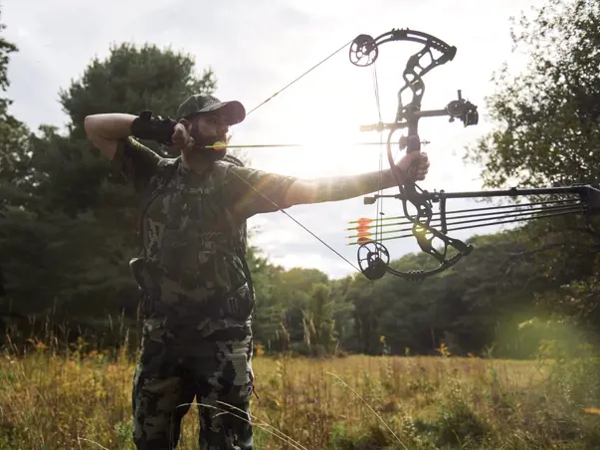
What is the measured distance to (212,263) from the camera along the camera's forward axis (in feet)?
7.77

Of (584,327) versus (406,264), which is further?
(406,264)

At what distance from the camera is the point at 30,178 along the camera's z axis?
589 inches

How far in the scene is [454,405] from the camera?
5.41m

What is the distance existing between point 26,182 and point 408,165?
15.7 m

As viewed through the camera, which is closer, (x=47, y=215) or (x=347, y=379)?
(x=347, y=379)

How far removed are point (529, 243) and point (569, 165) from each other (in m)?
2.22

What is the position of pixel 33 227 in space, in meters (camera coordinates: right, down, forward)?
(-7.00, 0.06, 13.37)

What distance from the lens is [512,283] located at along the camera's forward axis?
828cm

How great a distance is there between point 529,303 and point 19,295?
2935 cm

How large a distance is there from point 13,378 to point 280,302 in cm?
1207

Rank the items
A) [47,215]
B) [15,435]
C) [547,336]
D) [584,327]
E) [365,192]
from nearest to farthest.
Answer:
[365,192] < [15,435] < [584,327] < [547,336] < [47,215]

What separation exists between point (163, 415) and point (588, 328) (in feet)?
25.3

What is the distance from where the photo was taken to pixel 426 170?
7.14 feet

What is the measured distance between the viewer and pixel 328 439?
14.5 ft

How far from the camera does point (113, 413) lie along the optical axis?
4.57 meters

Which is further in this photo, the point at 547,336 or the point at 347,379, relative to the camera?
the point at 547,336

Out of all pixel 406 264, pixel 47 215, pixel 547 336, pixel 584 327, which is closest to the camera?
pixel 584 327

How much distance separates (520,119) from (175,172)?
7.78 metres

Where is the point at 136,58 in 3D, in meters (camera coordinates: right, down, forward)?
(-4.73, -4.83, 14.73)

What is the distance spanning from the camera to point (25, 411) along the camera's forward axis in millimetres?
3995

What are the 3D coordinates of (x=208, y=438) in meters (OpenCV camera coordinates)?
(-0.41, 0.95, 2.26)

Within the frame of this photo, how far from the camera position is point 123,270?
12.8 metres
